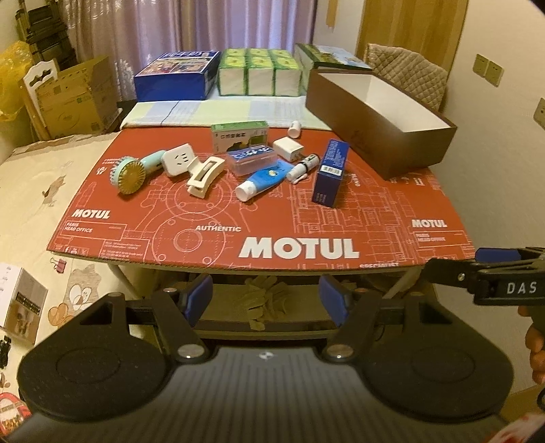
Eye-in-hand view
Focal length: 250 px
What's the length of the vector from the open brown box at (382, 133) to the dark blue carton at (331, 172) (m)? A rough figure will do.
0.17 m
What's the range from the camera to the blue tube at (264, 181) (m)? A rough figure will do.
0.43 m
Between the white charger cube at (288, 148) and the red MOTUL mat at (238, 218), how far is it (m)? A rough figure will do.
0.18 m
Is the distance from the camera to the small white bottle at (295, 129) greater than the distance to the white marker at (303, 167)?
Yes
Distance from camera to the cream hair clip at (205, 176): does it exceed 0.5 m?
No
